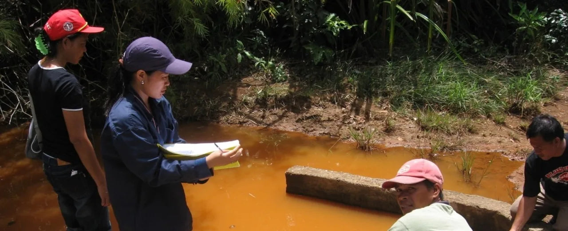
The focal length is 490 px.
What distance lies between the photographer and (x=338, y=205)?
391 cm

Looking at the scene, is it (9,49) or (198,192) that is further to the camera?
(9,49)

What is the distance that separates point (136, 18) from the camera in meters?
6.04

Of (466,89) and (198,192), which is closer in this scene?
(198,192)

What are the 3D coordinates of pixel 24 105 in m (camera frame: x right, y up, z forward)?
(-3.21, 0.12, 5.99)

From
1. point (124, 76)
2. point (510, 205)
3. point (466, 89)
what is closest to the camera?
point (124, 76)

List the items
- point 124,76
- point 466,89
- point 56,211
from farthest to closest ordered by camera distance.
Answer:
point 466,89 > point 56,211 > point 124,76

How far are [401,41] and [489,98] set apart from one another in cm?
183

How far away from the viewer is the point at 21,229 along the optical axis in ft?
12.3

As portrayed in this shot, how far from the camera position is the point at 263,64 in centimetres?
665

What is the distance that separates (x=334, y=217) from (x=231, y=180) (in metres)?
1.13

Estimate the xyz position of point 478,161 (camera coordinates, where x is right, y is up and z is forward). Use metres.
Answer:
(1.88, -0.44, 4.71)

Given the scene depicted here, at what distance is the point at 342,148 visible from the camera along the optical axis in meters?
5.12

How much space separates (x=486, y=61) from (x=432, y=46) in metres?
0.75

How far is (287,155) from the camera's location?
4.98 metres

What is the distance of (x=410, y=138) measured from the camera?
204 inches

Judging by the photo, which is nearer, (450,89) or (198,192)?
(198,192)

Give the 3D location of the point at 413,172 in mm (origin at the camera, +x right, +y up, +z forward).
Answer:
(483, -211, 1812)

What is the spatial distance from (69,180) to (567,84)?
592 centimetres

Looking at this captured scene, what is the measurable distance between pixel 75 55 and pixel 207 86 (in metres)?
4.06

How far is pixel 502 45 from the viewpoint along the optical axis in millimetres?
7113

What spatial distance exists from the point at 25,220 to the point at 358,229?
263cm

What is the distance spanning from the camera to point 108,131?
185 cm
